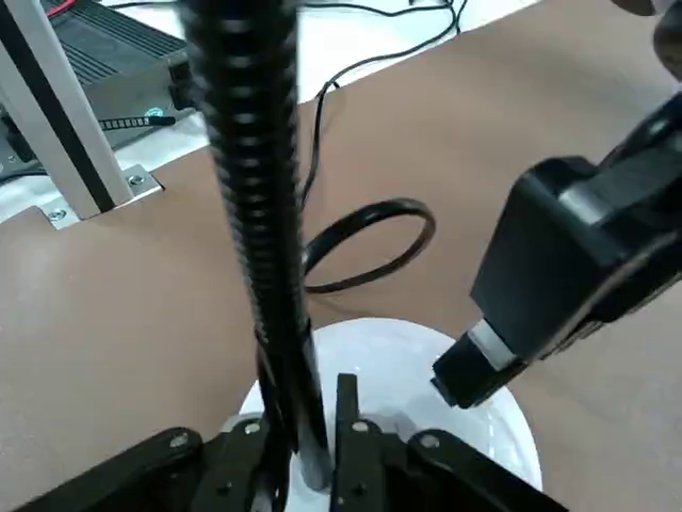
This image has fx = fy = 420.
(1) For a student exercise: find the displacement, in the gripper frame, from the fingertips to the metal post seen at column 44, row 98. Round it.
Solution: 17 cm to the left, 14 cm up and 11 cm forward.
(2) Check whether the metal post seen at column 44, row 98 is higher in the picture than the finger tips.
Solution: Yes.
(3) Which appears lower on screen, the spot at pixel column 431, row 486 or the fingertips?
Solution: The spot at pixel column 431, row 486.
